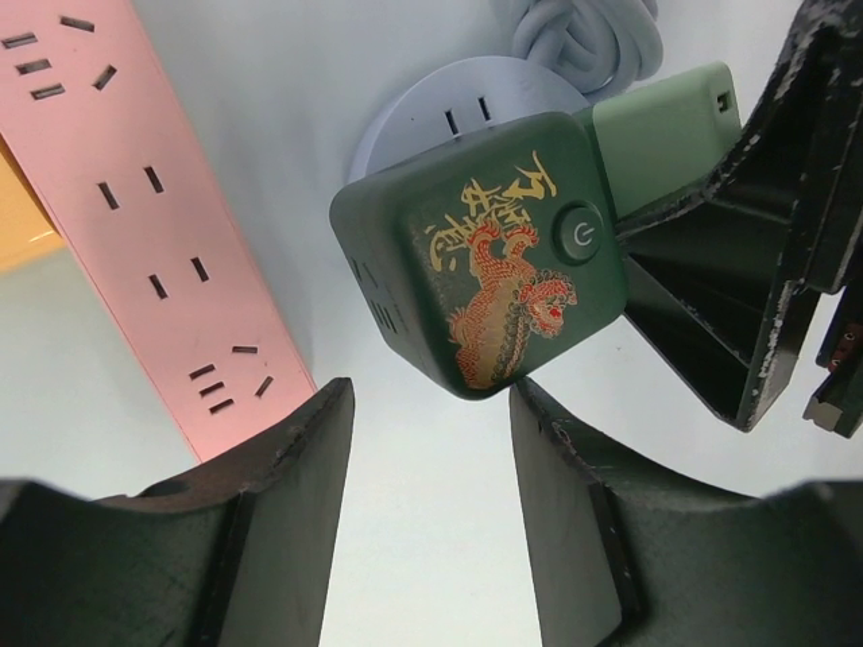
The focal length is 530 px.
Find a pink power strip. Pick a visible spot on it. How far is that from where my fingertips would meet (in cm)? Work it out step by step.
Where the fingertips would meet: pixel (429, 390), depth ≈ 14.9 cm
Pink power strip: pixel (95, 127), depth ≈ 14.3 cm
Ahead = object depth - fingertip depth = 14.3 - 14.9 = -0.6 cm
Right of the fingertips ≈ -9.2 cm
Down from the fingertips ≈ -7.3 cm
Distance = sqrt(ahead^2 + right^2 + down^2) = sqrt((-0.6)^2 + (-9.2)^2 + (-7.3)^2) = 11.8 cm
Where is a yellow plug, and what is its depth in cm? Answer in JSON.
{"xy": [28, 236], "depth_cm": 14.6}
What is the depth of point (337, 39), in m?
0.183
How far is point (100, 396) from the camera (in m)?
0.181
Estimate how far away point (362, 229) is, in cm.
13.1
